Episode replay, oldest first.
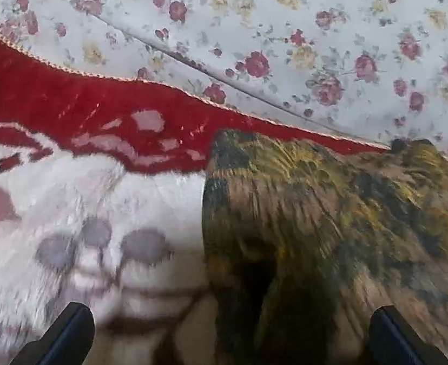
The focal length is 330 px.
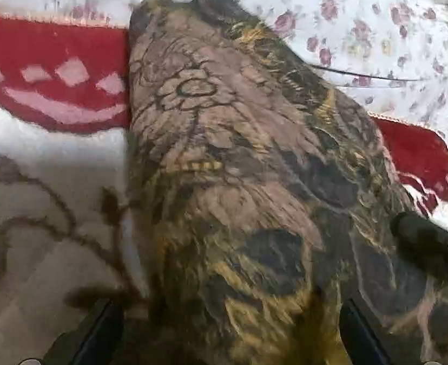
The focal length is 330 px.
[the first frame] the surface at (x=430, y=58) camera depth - 11.6 in
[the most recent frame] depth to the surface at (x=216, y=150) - 5.2 in
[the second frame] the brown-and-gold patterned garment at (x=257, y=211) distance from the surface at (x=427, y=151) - 17.3 in
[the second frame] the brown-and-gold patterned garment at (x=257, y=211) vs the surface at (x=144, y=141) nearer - the brown-and-gold patterned garment at (x=257, y=211)
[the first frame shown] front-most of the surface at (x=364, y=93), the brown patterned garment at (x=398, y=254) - the brown patterned garment at (x=398, y=254)
